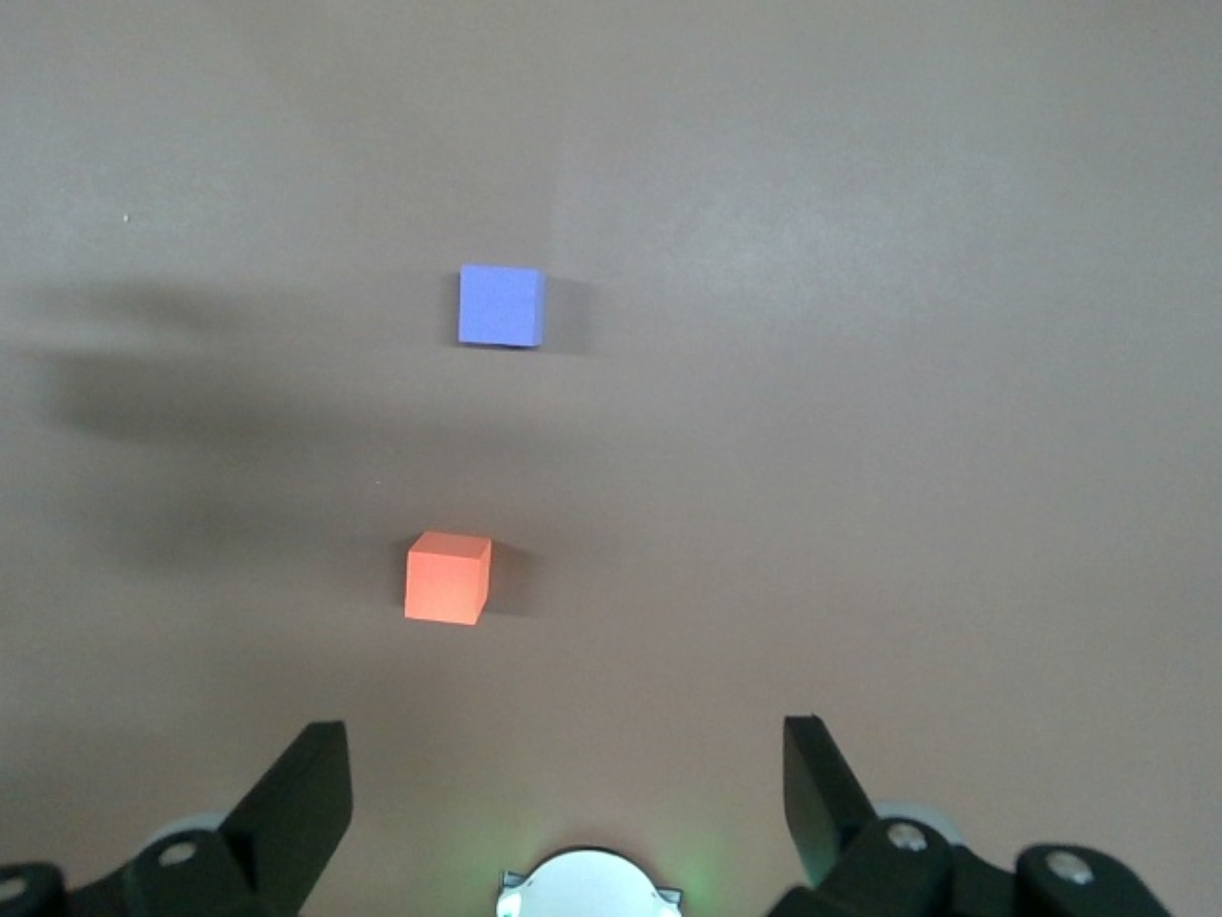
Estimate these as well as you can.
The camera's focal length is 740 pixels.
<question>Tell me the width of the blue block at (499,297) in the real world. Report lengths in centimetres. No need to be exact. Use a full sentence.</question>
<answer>Side to side, the width of the blue block at (499,297) is about 6 cm.</answer>
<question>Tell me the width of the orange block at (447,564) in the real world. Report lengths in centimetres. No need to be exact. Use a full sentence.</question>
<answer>Side to side, the width of the orange block at (447,564) is about 7 cm.</answer>
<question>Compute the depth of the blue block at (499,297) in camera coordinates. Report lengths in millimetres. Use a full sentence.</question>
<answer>From the lens, the blue block at (499,297) is about 582 mm away.</answer>
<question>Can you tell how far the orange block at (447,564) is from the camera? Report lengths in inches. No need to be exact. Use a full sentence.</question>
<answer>From the viewpoint of this photo, the orange block at (447,564) is 25 in away.</answer>
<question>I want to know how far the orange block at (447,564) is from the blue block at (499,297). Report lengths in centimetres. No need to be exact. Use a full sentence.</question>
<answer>The estimated distance from the blue block at (499,297) to the orange block at (447,564) is 23 cm.</answer>
